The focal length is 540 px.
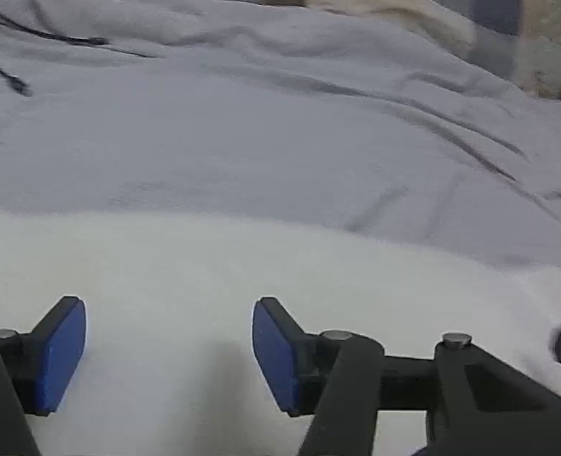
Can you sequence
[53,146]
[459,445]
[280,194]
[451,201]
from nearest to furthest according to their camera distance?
[459,445] → [53,146] → [280,194] → [451,201]

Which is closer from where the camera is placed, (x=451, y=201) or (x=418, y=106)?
(x=451, y=201)

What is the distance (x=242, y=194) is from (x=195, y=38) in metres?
0.292

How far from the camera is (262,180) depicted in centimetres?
44.3

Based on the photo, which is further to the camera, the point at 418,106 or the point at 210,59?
the point at 418,106

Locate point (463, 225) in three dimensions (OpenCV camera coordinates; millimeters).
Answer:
(181, 0, 510)

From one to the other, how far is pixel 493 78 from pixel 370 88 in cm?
38.6

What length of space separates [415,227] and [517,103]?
0.625 m

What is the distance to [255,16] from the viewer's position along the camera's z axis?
68.5 centimetres

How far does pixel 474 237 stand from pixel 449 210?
0.128 feet

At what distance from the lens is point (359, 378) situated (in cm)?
9.4

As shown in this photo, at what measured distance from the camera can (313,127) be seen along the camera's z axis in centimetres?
55.7

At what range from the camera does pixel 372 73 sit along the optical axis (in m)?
0.726

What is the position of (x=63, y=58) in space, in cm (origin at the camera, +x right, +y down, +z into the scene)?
(-22.1, -17.6, 50.7)

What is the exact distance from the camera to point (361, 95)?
667 millimetres

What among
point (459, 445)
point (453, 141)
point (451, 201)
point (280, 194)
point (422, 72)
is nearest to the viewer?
point (459, 445)

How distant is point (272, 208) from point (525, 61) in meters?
1.054

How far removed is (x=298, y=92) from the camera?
2.063 ft

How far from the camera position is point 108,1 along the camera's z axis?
0.572 metres

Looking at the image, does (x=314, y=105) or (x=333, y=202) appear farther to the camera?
(x=314, y=105)

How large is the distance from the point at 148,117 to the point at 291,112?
0.169 meters

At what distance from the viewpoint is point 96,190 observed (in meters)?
0.354

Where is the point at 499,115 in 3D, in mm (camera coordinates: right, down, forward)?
(374, -177, 846)
